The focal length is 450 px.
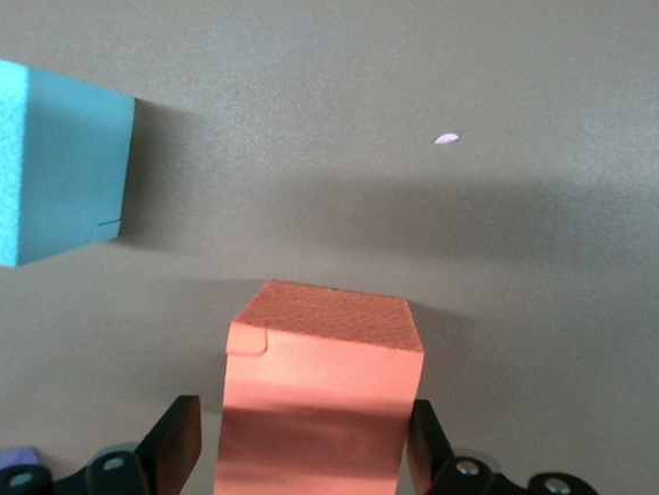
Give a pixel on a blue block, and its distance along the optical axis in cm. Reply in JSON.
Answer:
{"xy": [35, 164], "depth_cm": 13.5}

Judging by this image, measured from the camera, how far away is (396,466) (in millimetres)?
139

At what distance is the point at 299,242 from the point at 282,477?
0.090m

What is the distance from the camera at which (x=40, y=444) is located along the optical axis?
0.711 ft

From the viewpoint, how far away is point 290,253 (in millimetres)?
191

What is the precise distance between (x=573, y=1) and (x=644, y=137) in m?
0.058

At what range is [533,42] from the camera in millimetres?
169

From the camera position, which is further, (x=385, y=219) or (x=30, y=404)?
(x=30, y=404)

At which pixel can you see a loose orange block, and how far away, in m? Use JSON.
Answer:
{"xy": [317, 412], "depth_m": 0.138}

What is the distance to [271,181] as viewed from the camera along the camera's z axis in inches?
7.31

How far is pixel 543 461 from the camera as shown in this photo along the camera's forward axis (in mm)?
198

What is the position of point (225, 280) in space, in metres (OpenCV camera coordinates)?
(-0.045, 0.014, 0.195)

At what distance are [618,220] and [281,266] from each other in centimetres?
13.9

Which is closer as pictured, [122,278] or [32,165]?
[32,165]

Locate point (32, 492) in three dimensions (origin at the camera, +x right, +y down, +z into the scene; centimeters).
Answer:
(-6.6, 5.4, 9.7)

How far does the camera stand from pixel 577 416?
19.4 cm

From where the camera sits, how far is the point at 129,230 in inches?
7.64

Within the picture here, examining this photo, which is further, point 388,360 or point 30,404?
point 30,404

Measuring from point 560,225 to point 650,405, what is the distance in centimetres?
9.1
